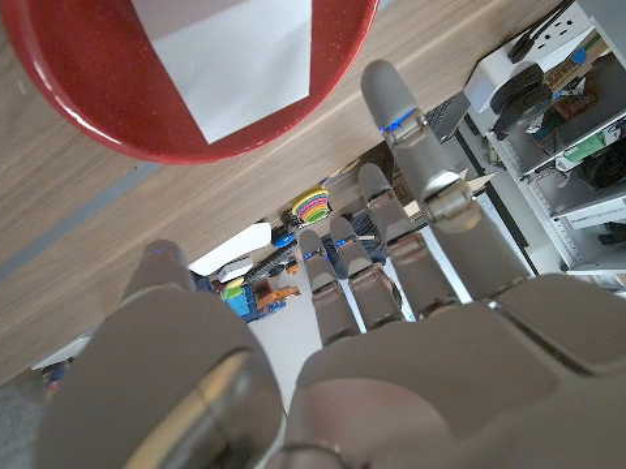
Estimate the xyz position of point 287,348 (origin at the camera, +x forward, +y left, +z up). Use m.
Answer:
(2.218, 0.199, -0.821)

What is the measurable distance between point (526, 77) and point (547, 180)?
1.919 m

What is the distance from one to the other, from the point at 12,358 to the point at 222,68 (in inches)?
26.13

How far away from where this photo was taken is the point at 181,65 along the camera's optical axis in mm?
117

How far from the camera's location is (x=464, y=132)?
2057 mm

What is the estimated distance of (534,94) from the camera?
0.386 m

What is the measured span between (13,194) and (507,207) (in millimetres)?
2346

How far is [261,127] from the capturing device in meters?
0.214

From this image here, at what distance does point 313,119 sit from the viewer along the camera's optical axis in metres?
0.332

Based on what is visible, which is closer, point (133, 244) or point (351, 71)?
point (351, 71)

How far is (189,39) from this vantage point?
4.37 inches

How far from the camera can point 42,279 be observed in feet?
1.086

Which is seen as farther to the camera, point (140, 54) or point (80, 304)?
point (80, 304)

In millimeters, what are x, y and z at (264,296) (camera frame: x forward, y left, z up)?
(2046, 349, -409)

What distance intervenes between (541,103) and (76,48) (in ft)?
1.601

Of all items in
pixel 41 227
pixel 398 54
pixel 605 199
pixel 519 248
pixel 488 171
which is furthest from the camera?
pixel 488 171

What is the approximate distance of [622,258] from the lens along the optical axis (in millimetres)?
1527

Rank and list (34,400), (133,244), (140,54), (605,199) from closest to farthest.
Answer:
(140,54), (133,244), (34,400), (605,199)

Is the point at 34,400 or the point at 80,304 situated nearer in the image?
the point at 80,304

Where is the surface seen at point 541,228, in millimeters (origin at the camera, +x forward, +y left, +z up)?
(1900, -1513, 33)

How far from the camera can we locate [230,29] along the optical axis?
4.55 inches

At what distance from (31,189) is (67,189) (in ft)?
0.069

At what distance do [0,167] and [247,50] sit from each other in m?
0.192
